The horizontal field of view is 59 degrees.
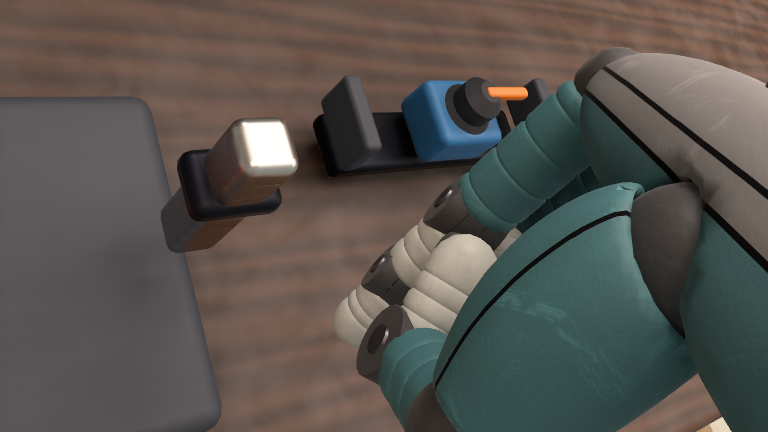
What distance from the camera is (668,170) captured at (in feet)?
0.265

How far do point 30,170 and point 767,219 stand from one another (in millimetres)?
247

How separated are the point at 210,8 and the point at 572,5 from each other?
0.325 m

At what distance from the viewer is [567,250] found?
0.078 m

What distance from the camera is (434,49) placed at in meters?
0.452

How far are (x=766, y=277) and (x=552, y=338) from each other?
0.024m

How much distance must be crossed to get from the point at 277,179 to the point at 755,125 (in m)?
0.137

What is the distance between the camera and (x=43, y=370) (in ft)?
0.750

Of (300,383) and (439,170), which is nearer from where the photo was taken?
(300,383)

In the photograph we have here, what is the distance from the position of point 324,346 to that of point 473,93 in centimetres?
14.7

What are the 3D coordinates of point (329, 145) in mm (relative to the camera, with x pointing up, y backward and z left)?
(36, -350, 28)

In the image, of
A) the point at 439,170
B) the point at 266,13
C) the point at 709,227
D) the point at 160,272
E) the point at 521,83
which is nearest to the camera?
the point at 709,227

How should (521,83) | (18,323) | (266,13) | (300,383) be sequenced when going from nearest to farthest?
(18,323) → (300,383) → (266,13) → (521,83)

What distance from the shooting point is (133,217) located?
0.863ft

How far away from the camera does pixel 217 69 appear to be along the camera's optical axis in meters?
0.354

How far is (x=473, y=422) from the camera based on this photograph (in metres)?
0.085

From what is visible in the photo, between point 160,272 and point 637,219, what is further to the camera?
point 160,272

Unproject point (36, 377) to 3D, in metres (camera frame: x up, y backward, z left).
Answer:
(-0.053, -0.227, 0.115)

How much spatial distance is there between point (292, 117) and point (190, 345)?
15.3cm

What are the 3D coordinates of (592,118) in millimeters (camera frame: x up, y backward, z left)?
(14, -101, -31)

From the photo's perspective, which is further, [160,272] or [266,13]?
[266,13]

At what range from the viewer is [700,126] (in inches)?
3.17

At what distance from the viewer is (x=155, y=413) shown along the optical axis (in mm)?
243
